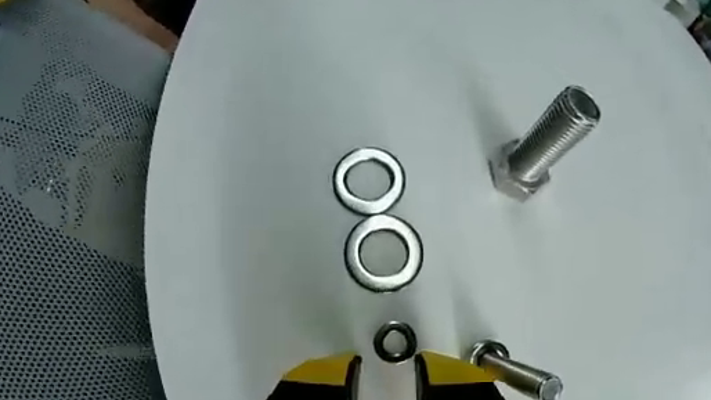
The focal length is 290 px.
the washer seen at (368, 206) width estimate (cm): 3.4
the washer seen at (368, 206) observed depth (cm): 13.8
